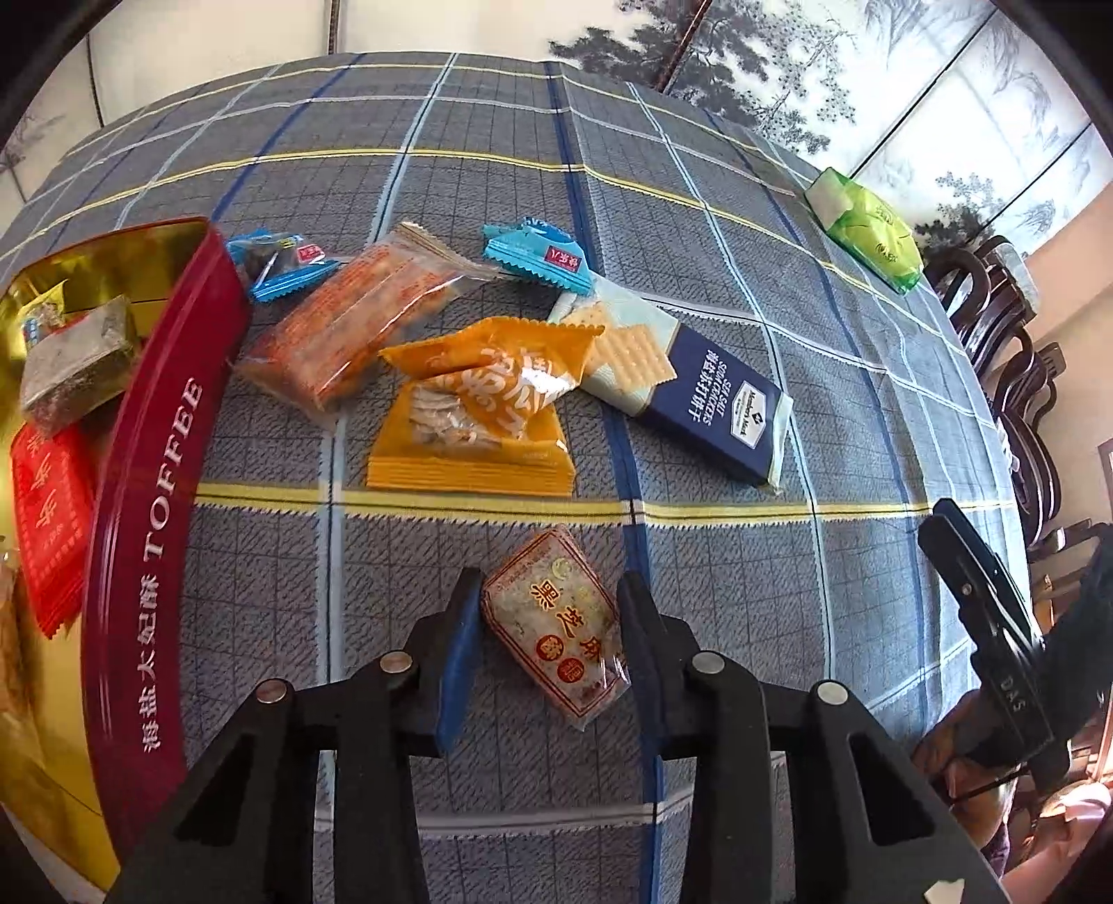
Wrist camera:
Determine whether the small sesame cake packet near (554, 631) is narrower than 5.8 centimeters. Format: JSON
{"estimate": true}
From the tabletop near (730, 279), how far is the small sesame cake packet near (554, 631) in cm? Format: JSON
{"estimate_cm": 21.9}
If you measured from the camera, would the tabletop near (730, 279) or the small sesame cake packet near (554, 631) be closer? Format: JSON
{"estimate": "small sesame cake packet"}
